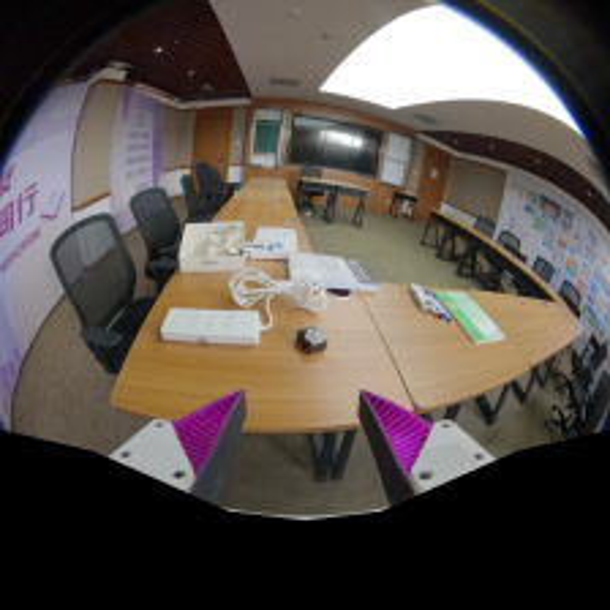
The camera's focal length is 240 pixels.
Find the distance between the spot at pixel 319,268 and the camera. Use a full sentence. The spot at pixel 319,268 appears at a camera distance of 78cm.
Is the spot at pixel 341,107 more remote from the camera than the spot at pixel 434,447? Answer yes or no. yes
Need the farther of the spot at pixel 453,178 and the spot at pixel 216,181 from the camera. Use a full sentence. Of the pair the spot at pixel 453,178 and the spot at pixel 216,181, the one farther out is the spot at pixel 453,178.
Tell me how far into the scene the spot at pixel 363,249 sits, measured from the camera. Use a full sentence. The camera sees the spot at pixel 363,249 at a depth of 328cm.
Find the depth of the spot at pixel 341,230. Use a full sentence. The spot at pixel 341,230 is at a depth of 388cm.
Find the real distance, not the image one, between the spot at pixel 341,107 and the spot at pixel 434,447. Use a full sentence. distance from the spot at pixel 341,107 to the spot at pixel 434,447 is roughly 629cm
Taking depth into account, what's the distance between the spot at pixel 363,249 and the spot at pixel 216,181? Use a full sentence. distance from the spot at pixel 363,249 to the spot at pixel 216,181 is roughly 223cm
